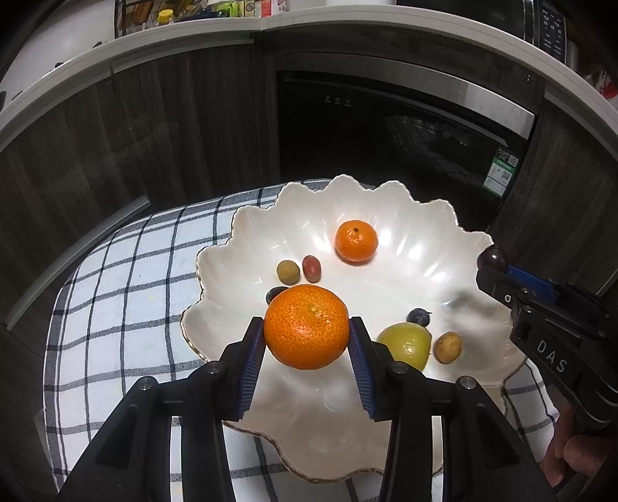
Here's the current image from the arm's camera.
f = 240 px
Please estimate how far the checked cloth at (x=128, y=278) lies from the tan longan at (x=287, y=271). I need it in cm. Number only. 20.9
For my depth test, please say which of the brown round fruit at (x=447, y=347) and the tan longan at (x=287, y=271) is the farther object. tan longan
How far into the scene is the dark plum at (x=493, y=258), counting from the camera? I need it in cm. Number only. 13.3
